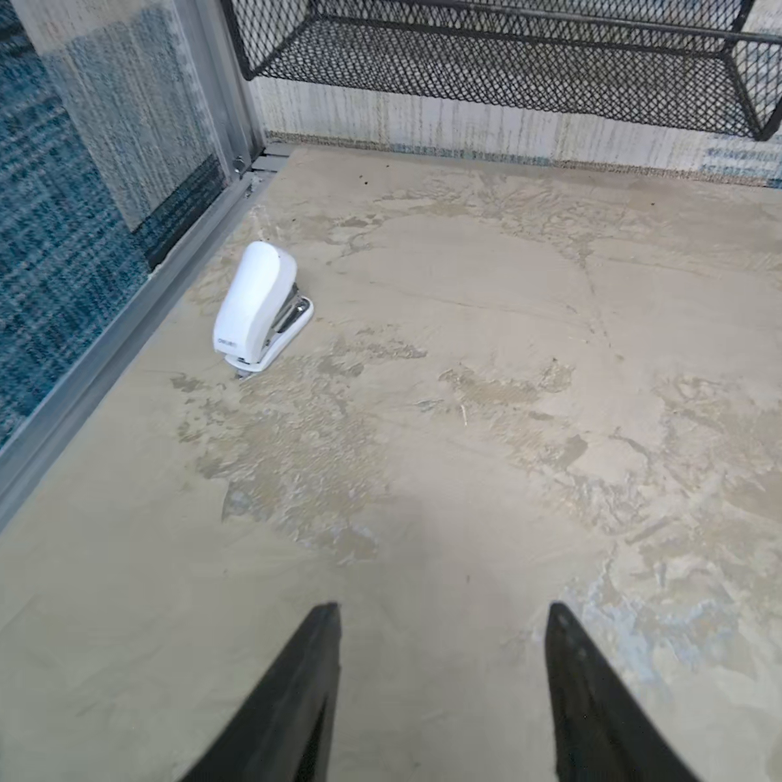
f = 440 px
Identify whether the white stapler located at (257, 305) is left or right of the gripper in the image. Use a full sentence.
Horizontally, the white stapler located at (257, 305) is offset from the gripper to the left.
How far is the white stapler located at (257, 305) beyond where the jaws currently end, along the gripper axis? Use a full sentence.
The approach-axis offset between the TCP and the white stapler located at (257, 305) is 15.1 centimetres.
